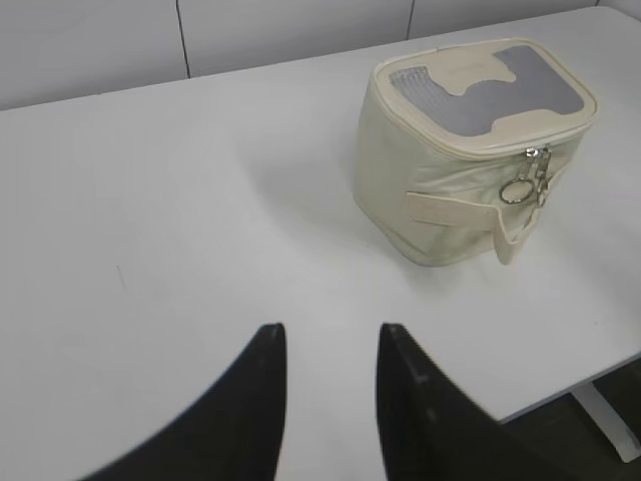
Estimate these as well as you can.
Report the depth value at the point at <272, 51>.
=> 771 mm.
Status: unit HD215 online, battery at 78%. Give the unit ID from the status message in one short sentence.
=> The unit ID is HD215.
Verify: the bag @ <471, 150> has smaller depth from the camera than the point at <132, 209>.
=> Yep.
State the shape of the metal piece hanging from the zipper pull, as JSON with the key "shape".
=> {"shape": "ring"}
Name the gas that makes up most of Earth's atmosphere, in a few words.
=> Nitrogen gas
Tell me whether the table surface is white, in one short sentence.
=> Yes, the table surface is white.
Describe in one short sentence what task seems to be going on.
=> The gripper seems to be approaching a cream-coloured pouch on a table, perhaps to grasp or open it.
